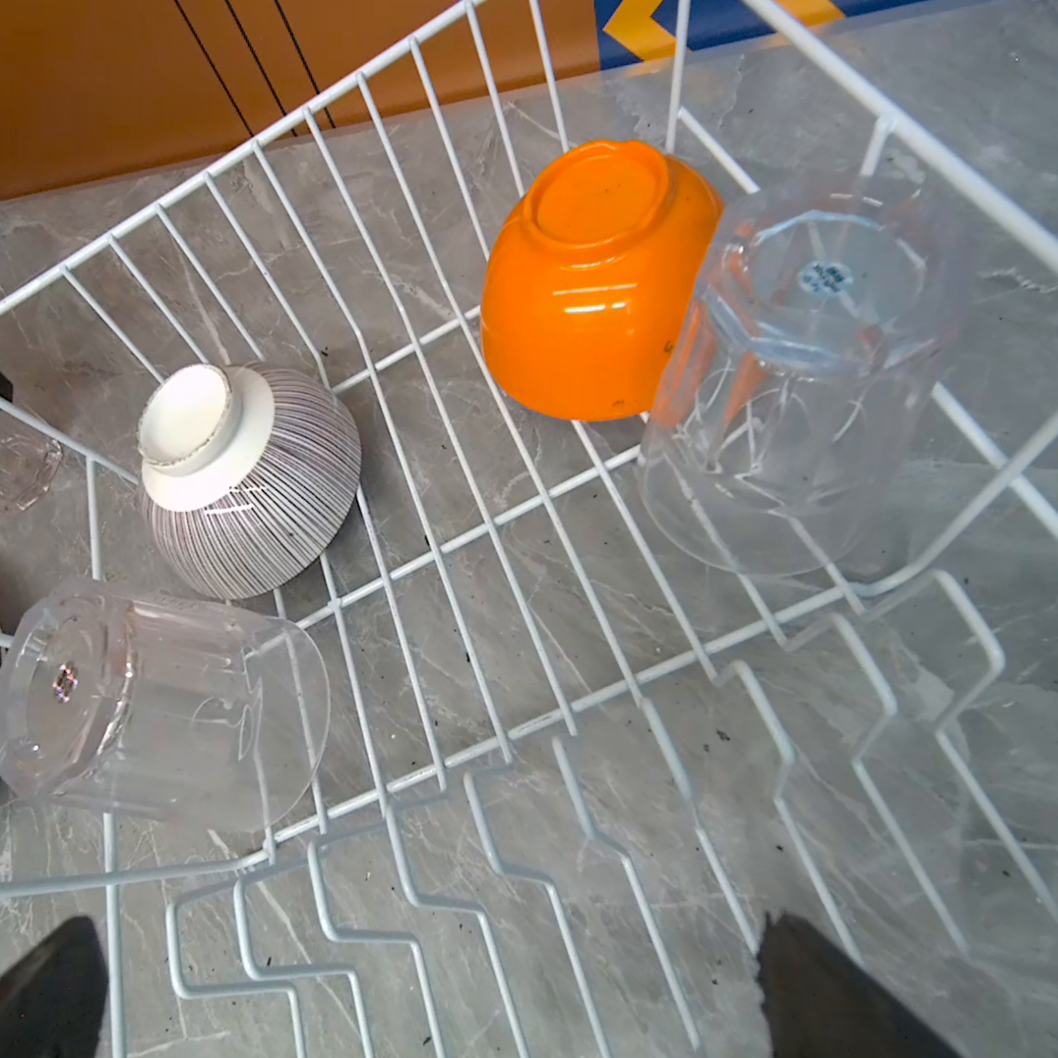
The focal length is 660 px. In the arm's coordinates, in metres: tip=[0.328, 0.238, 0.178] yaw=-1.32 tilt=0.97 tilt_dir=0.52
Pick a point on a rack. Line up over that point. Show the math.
Rack: at (889, 805)
Going straight down, the gripper lands at: (591, 928)
Error right in the image ≈ 0.101 m
Error up in the image ≈ 0.034 m
Image right, in the arm's axes = (cos(yaw), sin(yaw)) = (cos(-1.32), sin(-1.32)) = (0.248, -0.969)
Image up, in the arm's axes = (-sin(yaw), cos(yaw)) = (0.969, 0.248)
Move = error right * image right + error up * image up = 0.101 * (0.248, -0.969) + 0.034 * (0.969, 0.248) = (0.058, -0.089) m
New position = tip + move = (0.328, 0.238) + (0.058, -0.089) = (0.386, 0.149) m
Length of the move = sqrt(0.058^2 + (-0.089)^2) = 0.106 m
Lined up before moving (within 0.02 m)? 0.106 >= 0.02, so no
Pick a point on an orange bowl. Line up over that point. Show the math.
Orange bowl: at (600, 248)
Going straight down, the gripper lands at: (591, 928)
Error right in the image ≈ 0.039 m
Error up in the image ≈ 0.213 m
Image right, in the arm's axes = (cos(yaw), sin(yaw)) = (cos(-1.32), sin(-1.32)) = (0.248, -0.969)
Image up, in the arm's axes = (-sin(yaw), cos(yaw)) = (0.969, 0.248)
Move = error right * image right + error up * image up = 0.039 * (0.248, -0.969) + 0.213 * (0.969, 0.248) = (0.216, 0.015) m
New position = tip + move = (0.328, 0.238) + (0.216, 0.015) = (0.544, 0.253) m
Length of the move = sqrt(0.216^2 + 0.015^2) = 0.217 m
Lined up before moving (within 0.02 m)? 0.217 >= 0.02, so no
